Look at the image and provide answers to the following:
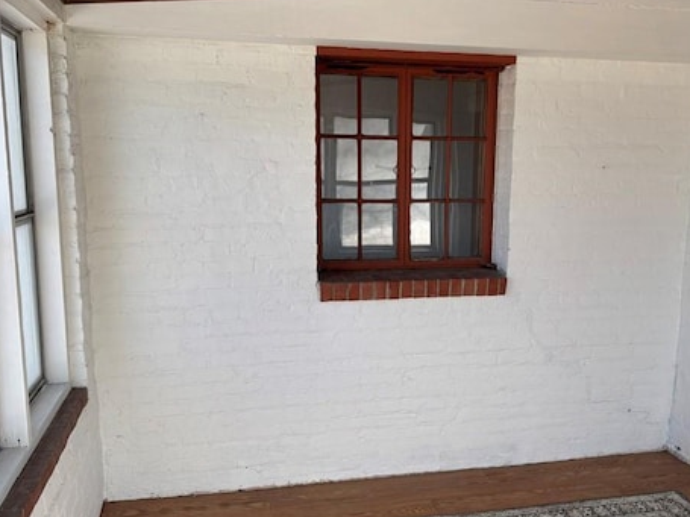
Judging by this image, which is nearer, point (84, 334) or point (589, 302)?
point (84, 334)

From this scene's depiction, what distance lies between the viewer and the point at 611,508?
3511mm

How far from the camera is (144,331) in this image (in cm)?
363

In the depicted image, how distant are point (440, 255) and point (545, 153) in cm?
81

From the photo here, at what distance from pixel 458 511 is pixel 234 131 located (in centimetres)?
219

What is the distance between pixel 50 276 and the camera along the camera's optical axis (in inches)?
123

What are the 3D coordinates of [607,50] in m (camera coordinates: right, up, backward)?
(1.32, 1.04, -3.60)

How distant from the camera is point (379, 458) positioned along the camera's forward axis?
3.94 meters

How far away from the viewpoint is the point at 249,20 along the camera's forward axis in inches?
130

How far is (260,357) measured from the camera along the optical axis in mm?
3755

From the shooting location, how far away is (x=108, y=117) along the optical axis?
3.46 metres

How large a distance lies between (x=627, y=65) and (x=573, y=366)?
5.53 feet

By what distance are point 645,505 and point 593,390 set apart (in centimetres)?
76

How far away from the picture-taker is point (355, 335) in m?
3.83

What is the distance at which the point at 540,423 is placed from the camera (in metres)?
4.08

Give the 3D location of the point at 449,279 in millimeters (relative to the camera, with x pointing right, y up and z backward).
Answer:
(560, -114, -3826)

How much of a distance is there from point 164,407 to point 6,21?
1894 mm

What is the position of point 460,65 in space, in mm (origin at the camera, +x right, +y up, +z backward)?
(617, 1024, -3861)

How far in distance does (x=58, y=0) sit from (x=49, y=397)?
5.33 ft
